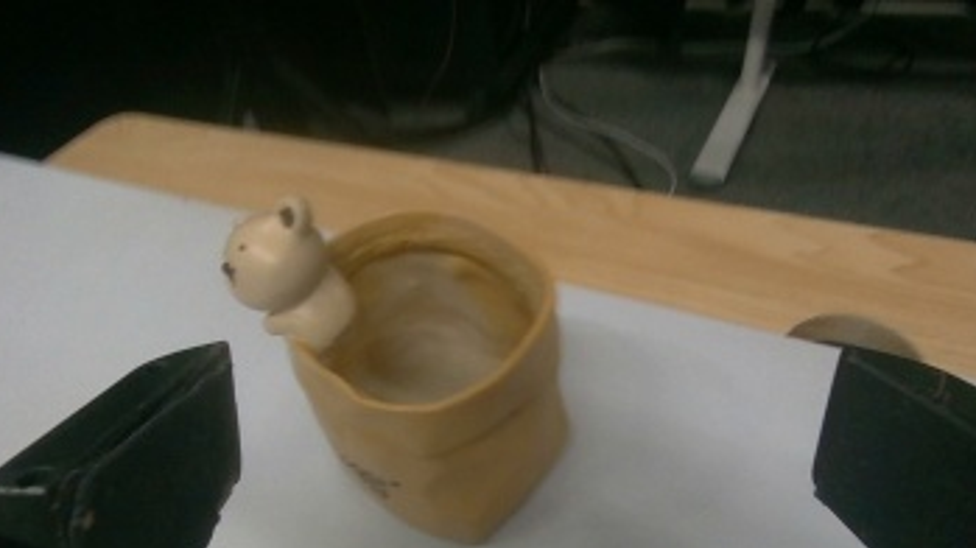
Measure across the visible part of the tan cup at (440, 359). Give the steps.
Actual size ≈ 8.4 cm
Edge pixels: (384, 502), (492, 232)
Size in pixels = √((492 - 384)² + (502 - 232)²) = 291 px
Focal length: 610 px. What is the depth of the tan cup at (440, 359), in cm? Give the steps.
Depth = focal length · actual size / size in pixels = 610 · 8.4 / 291 = 17.6 cm
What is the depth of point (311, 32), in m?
1.40
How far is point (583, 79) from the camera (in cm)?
171.8
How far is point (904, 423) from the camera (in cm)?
7.4
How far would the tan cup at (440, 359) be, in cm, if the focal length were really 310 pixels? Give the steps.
Depth = focal length · actual size / size in pixels = 310 · 8.4 / 291 = 8.9 cm
